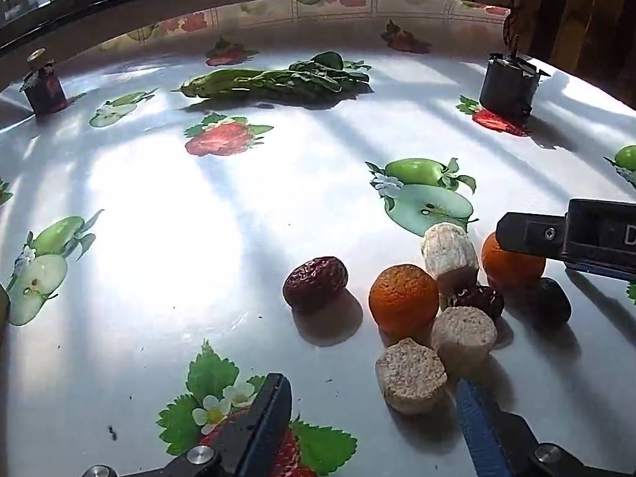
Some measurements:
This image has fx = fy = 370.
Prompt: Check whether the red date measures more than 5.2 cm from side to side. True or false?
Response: false

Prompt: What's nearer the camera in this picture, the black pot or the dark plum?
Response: the dark plum

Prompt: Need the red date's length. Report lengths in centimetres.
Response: 3.2 cm

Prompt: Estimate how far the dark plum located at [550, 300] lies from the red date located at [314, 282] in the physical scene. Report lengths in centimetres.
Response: 11.3 cm

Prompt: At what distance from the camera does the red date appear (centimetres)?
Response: 16.3 cm

